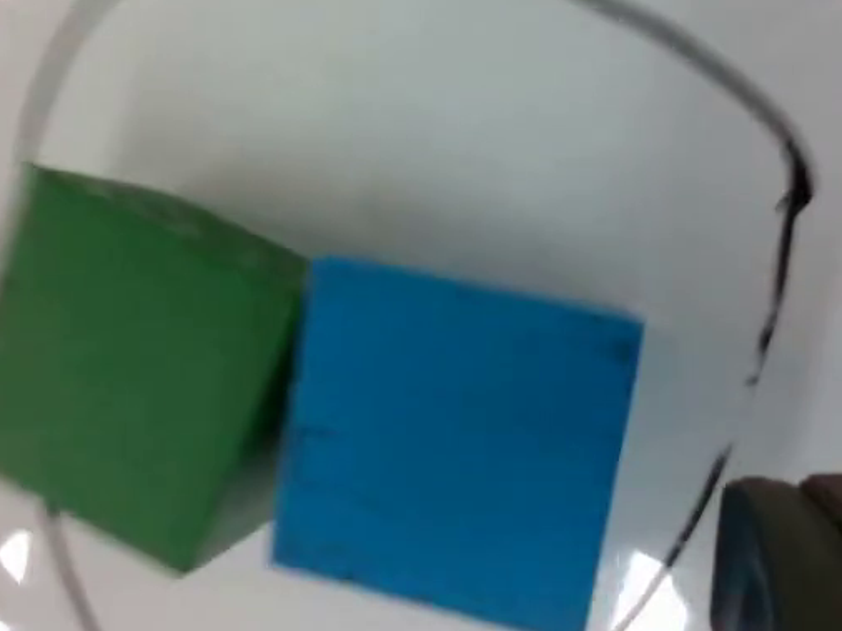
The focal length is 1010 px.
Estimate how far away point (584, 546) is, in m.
0.15
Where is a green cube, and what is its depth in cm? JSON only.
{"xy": [125, 367], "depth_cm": 16.1}
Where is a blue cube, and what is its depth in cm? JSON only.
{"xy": [456, 438], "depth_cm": 15.1}
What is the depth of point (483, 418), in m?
0.15
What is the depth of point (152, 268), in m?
0.16
